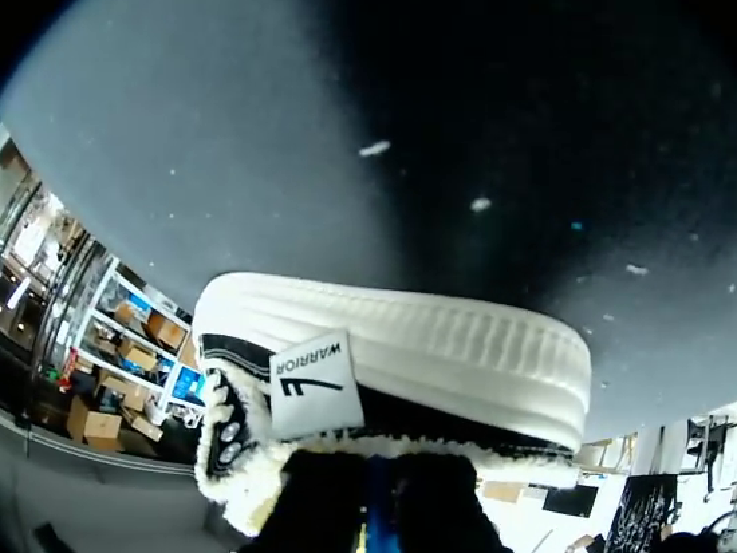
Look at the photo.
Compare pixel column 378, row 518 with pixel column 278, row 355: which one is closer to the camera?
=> pixel column 378, row 518
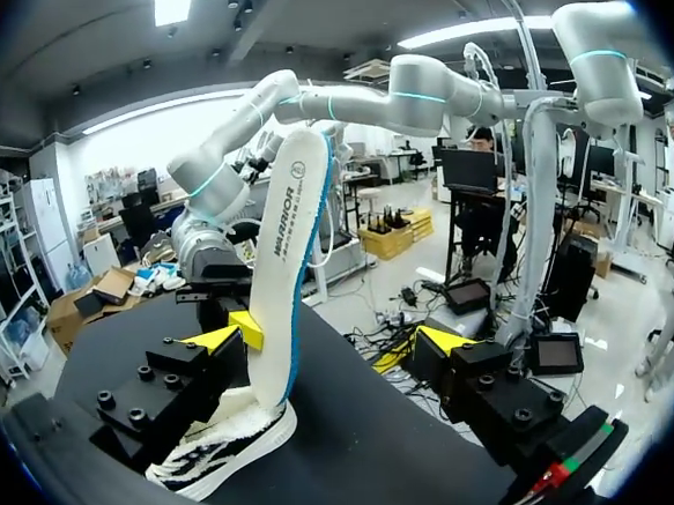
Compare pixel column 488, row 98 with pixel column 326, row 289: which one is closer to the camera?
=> pixel column 488, row 98
